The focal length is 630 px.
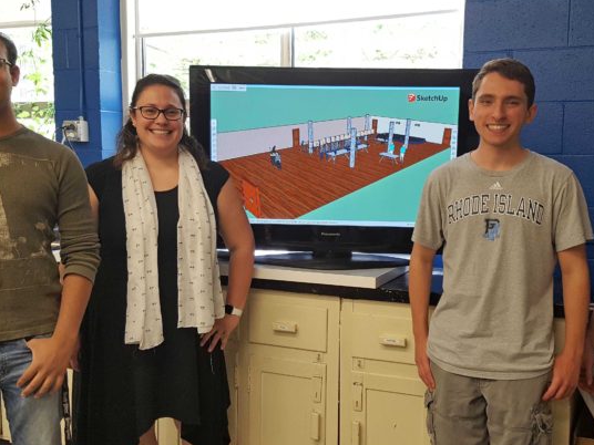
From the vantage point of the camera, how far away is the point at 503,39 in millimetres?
2366

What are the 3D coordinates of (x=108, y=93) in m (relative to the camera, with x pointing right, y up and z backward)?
(-0.94, 0.65, -3.21)

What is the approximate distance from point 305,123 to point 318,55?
0.74 meters

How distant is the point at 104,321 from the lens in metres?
1.87

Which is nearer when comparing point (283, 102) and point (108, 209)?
point (108, 209)

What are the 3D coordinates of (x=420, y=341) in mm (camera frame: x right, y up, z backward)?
(346, -334, -1746)

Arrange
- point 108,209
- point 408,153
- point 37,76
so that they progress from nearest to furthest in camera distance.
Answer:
point 108,209 → point 408,153 → point 37,76

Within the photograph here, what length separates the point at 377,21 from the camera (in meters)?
2.78

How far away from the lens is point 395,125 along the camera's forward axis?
2233mm

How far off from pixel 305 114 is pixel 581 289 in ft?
3.79

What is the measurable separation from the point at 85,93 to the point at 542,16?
7.12ft

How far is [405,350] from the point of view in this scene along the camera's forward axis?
196cm

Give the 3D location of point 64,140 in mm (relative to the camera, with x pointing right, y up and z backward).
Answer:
(-1161, 415, -3232)

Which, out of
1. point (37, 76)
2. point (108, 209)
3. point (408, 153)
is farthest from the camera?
point (37, 76)

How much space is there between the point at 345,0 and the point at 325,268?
1327mm

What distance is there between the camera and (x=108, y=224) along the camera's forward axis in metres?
1.87

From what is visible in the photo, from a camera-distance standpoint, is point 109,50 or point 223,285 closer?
point 223,285

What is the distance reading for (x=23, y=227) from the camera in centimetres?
156

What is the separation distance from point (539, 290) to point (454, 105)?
0.85 metres

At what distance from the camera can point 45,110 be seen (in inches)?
140

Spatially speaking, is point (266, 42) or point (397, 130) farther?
point (266, 42)

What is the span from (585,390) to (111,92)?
2.56 meters

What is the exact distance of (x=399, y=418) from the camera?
1.99 meters
